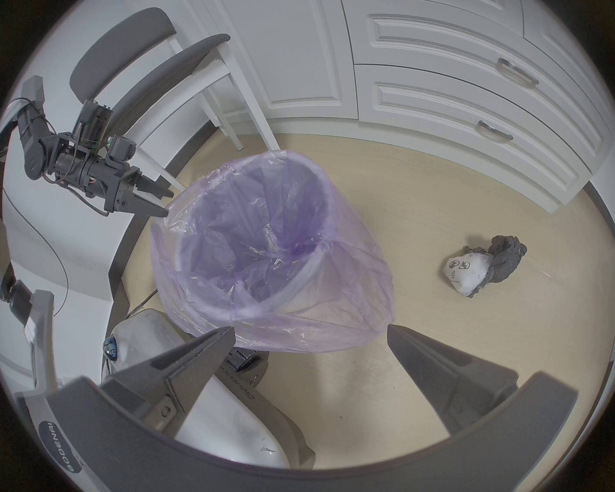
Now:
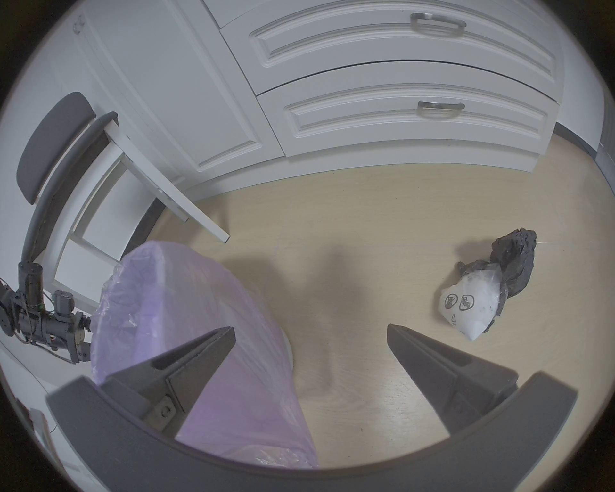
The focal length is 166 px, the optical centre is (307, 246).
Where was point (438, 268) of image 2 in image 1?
[451, 244]
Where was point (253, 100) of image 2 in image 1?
[350, 66]
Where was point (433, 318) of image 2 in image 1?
[439, 276]
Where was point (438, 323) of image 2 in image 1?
[441, 280]
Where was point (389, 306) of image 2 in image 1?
[411, 256]
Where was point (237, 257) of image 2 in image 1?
hidden
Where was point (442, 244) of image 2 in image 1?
[459, 230]
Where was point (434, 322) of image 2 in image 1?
[438, 278]
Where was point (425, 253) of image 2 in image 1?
[445, 230]
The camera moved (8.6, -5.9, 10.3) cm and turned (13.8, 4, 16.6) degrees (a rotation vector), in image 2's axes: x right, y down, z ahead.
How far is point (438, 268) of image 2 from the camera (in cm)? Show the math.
Same point in image 1: (451, 244)
Lens distortion: too large to triangulate
Estimated depth ≈ 24.7 cm
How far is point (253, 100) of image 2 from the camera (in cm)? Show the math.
Same point in image 1: (350, 66)
Lens distortion: too large to triangulate
Estimated depth ≈ 30.1 cm
